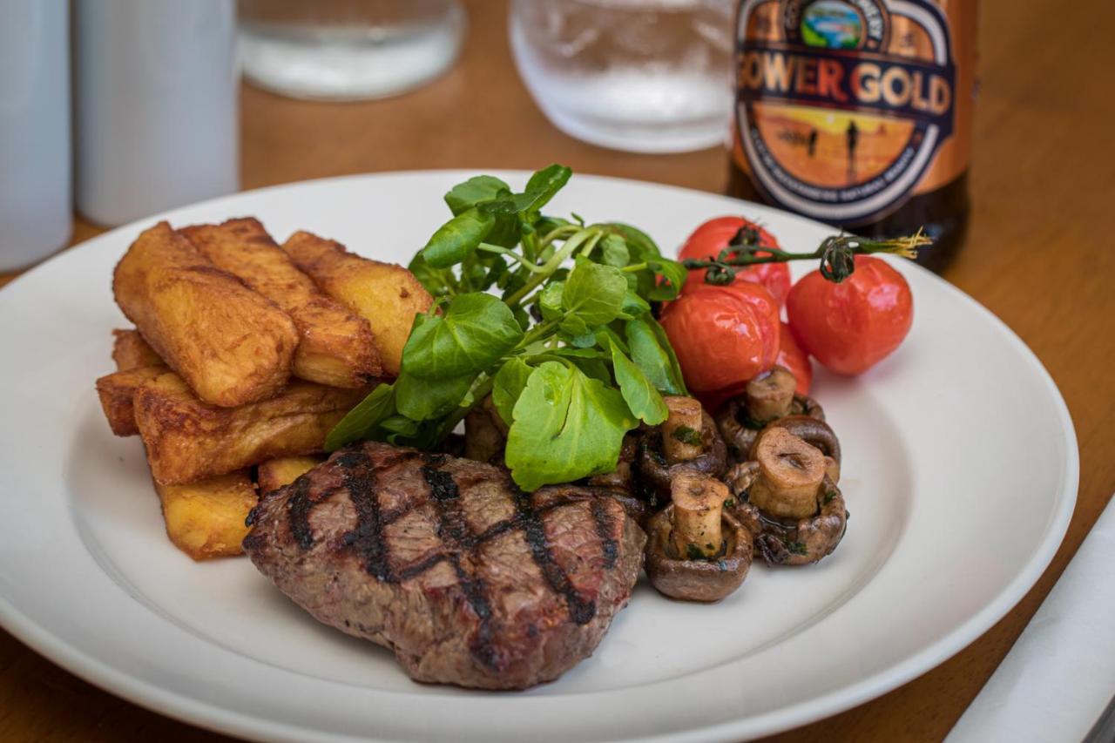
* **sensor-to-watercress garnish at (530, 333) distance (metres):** 0.563
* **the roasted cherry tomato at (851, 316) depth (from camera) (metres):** 0.619
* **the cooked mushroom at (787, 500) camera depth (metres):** 0.549
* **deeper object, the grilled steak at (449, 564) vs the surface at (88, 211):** surface at (88, 211)
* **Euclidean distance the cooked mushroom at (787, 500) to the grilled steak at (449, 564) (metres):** 0.099
